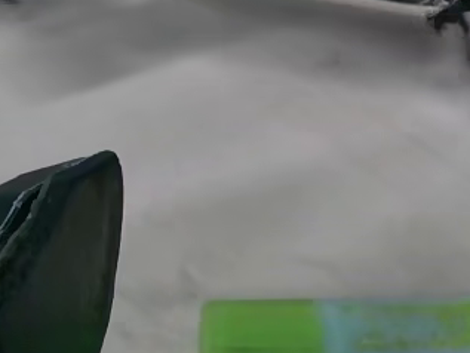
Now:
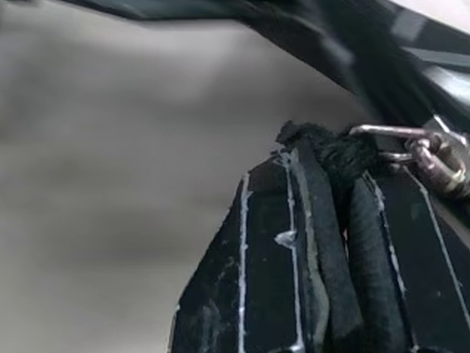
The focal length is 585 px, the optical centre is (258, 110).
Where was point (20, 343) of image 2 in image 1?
out of view
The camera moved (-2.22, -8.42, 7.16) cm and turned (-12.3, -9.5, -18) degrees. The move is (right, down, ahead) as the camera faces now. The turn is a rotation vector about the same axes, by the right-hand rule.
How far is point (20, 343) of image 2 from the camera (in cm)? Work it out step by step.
In image 1: out of view, so can't triangulate
Depth by eye ≈ 14.0 cm
